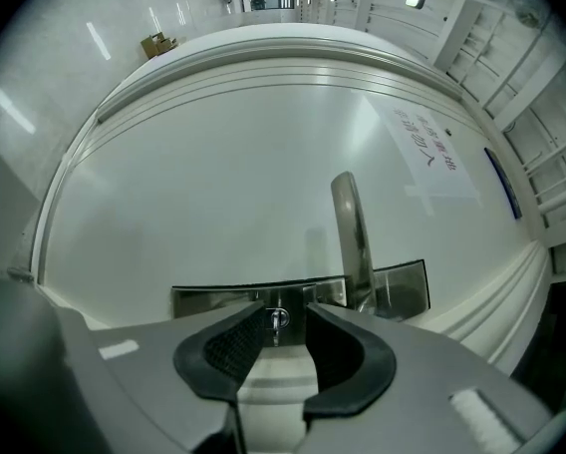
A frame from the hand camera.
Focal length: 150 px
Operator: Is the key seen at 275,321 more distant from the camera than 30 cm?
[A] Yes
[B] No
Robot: B
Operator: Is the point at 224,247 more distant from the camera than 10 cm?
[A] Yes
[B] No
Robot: A
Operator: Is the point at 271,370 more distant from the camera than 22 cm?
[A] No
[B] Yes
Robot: A
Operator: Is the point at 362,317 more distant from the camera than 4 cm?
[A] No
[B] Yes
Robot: B
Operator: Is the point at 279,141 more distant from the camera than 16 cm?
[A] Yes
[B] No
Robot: A
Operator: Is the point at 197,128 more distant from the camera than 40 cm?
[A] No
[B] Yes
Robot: A
